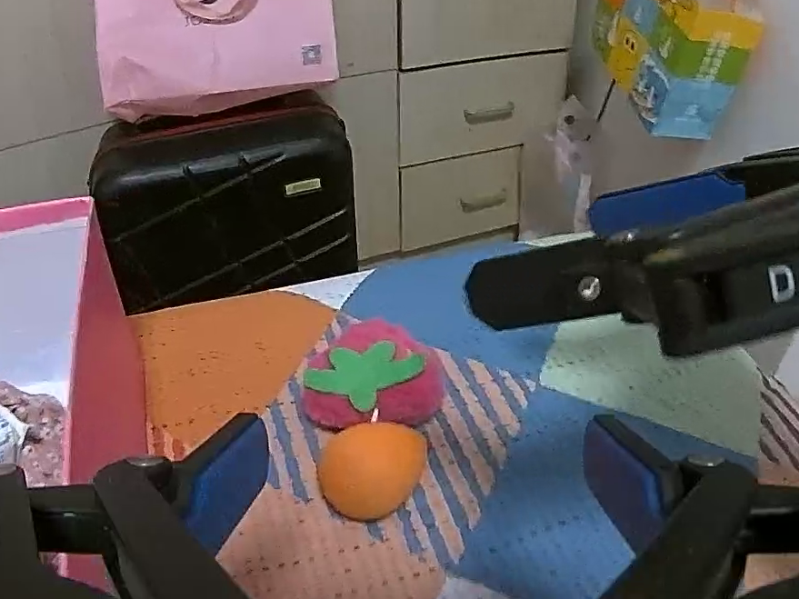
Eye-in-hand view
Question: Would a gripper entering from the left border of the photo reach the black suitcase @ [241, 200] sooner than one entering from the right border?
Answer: yes

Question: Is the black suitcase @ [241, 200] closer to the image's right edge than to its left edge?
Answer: no

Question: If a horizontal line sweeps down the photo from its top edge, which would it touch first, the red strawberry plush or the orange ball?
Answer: the red strawberry plush

